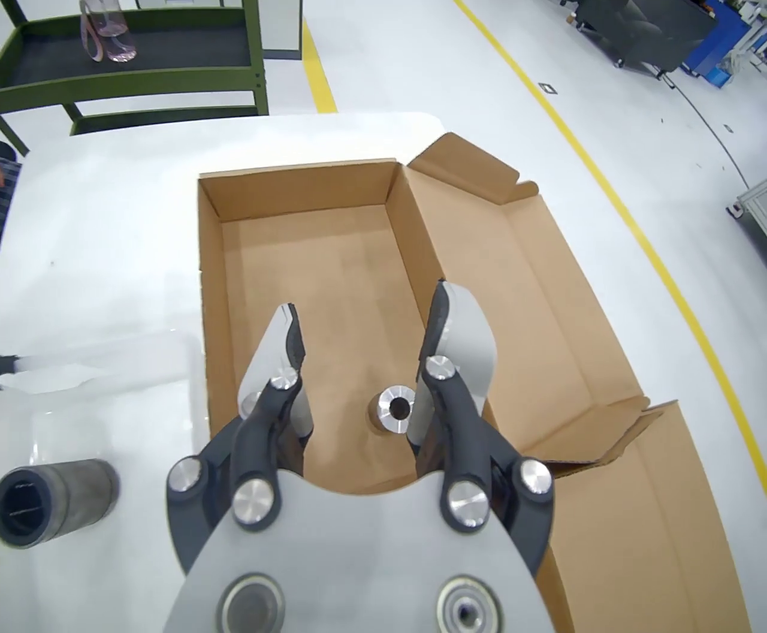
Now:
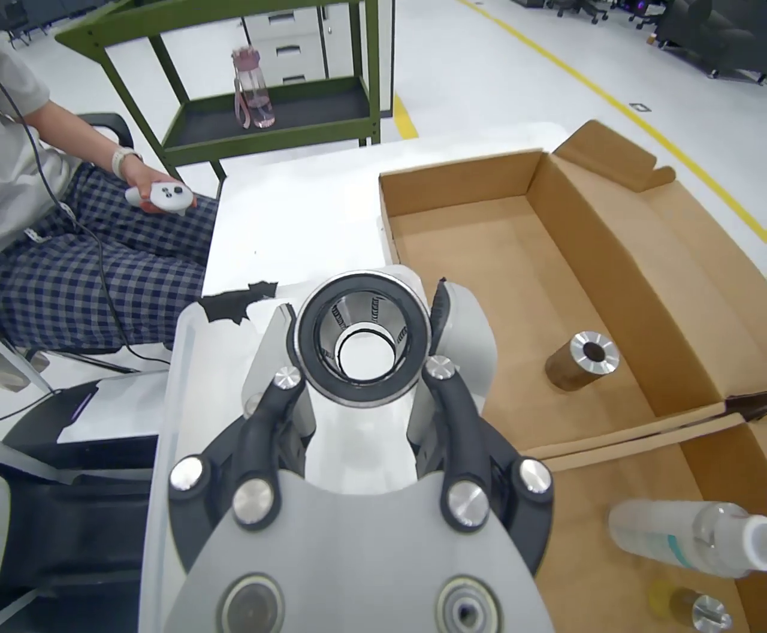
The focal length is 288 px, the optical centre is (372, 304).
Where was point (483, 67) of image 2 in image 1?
[407, 18]
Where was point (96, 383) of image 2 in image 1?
out of view
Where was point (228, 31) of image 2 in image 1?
out of view
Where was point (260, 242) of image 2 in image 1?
[61, 246]
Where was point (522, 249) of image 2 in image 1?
[370, 269]
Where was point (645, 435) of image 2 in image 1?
hidden
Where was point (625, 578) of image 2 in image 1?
hidden
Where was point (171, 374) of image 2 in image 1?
out of view
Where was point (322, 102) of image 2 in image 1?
[199, 37]
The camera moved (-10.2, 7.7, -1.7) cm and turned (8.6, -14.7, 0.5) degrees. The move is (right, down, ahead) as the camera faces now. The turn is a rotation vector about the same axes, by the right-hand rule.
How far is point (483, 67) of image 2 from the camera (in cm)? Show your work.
In image 1: (407, 18)
Lens distortion: too large to triangulate
Estimated depth ≈ 207.7 cm
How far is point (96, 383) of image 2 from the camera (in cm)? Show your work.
In image 1: out of view, so can't triangulate
Estimated depth ≈ 56.6 cm
